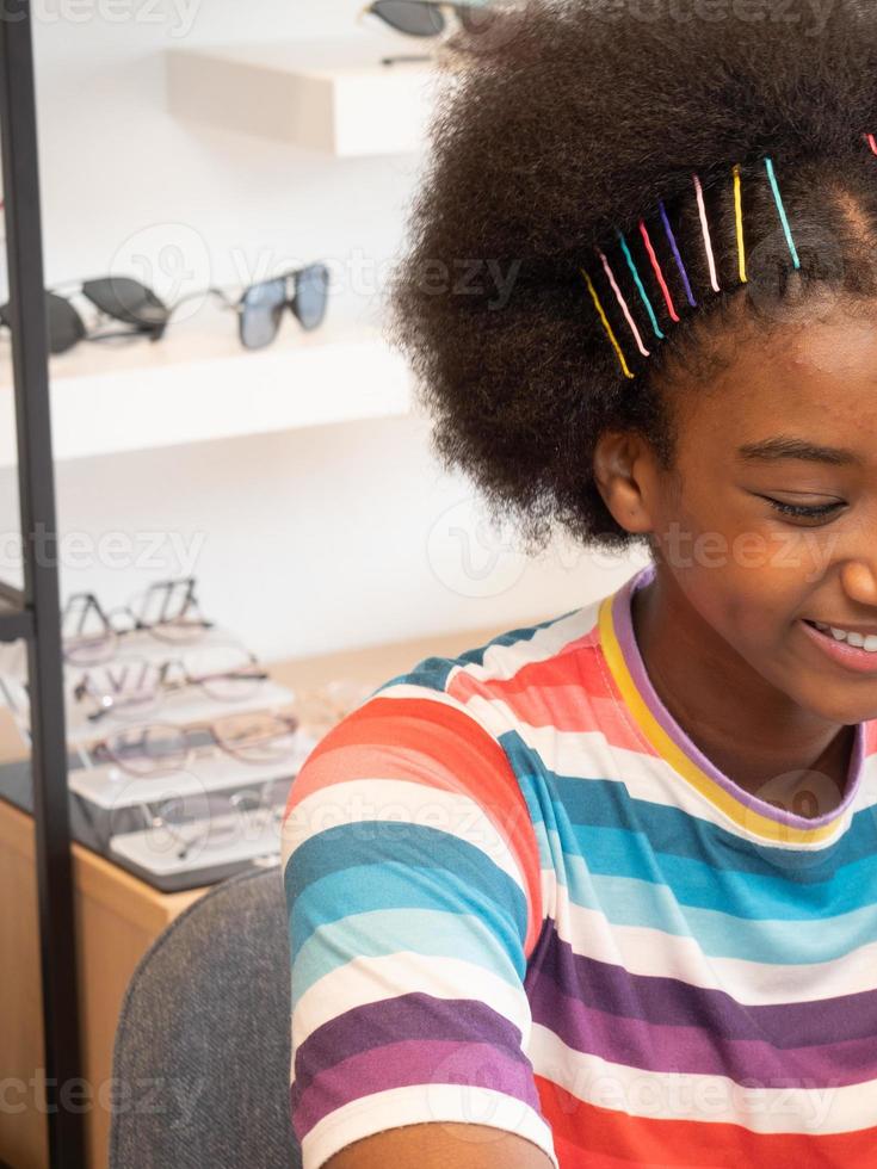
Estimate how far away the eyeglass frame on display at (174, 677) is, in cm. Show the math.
Edges: (71, 699), (266, 670)
True size ≈ 12.6 cm
Size in pixels = √((266 - 71)² + (699 - 670)²) = 197 px
Focal length ≈ 3600 px
Depth = focal length · true size / size in pixels = 3600 · 12.6 / 197 = 230.3 cm
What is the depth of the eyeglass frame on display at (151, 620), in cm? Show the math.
Edges: (65, 652), (214, 622)
True size ≈ 10.1 cm
Size in pixels = √((214 - 65)² + (652 - 622)²) = 152 px
Depth = focal length · true size / size in pixels = 3600 · 10.1 / 152 = 239.2 cm
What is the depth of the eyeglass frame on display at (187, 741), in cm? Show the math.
Edges: (81, 756), (300, 730)
True size ≈ 13.8 cm
Size in pixels = √((300 - 81)² + (756 - 730)²) = 221 px
Depth = focal length · true size / size in pixels = 3600 · 13.8 / 221 = 224.8 cm
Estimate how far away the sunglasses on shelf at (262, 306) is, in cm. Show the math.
Edges: (209, 296), (326, 265)
True size ≈ 7.6 cm
Size in pixels = √((326 - 209)² + (296 - 265)²) = 121 px
Depth = focal length · true size / size in pixels = 3600 · 7.6 / 121 = 226.1 cm
